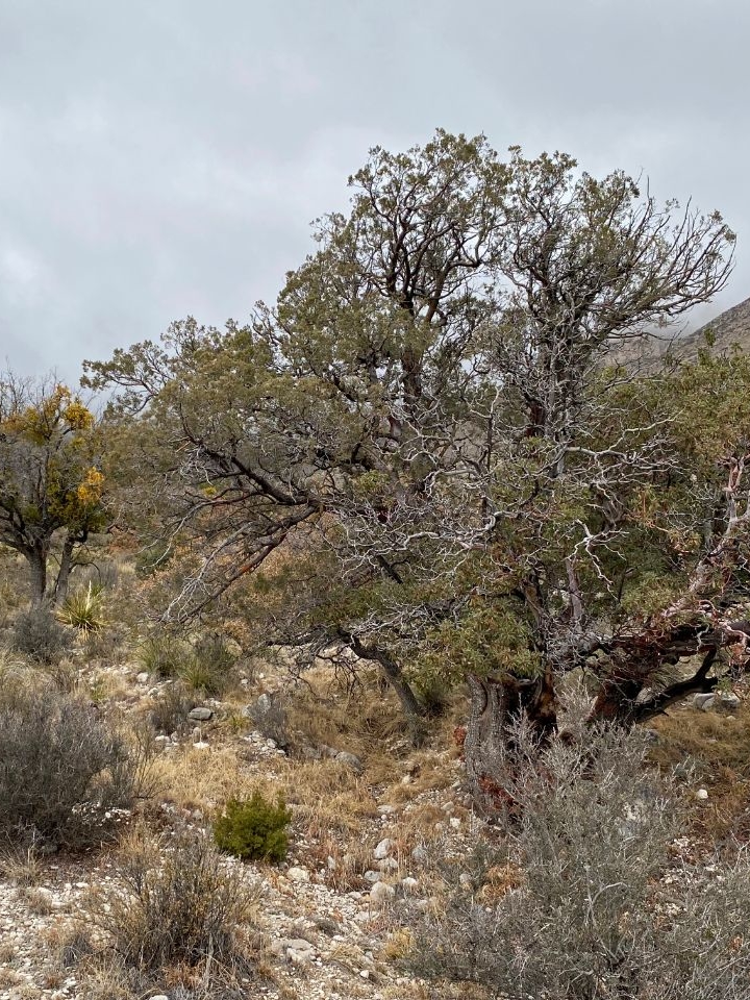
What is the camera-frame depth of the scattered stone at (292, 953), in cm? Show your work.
Opposite edges: (271, 941), (314, 957)
Real size across the view ≈ 29.4 cm
Apparent size = √((314 - 271)² + (957 - 941)²) = 46 px
Focal length ≈ 670 px
Depth = focal length · real size / apparent size = 670 · 29.4 / 46 = 428.2 cm
